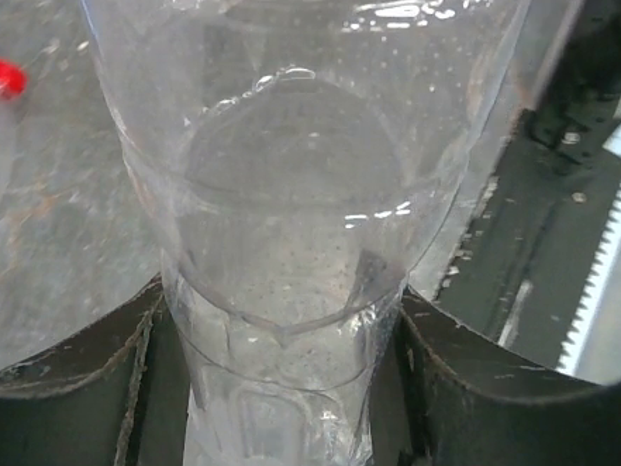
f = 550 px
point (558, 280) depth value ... 476 mm
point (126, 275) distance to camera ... 407 mm
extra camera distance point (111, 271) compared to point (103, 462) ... 338 mm
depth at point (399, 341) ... 104 mm
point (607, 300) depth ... 484 mm
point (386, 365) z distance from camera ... 115 mm
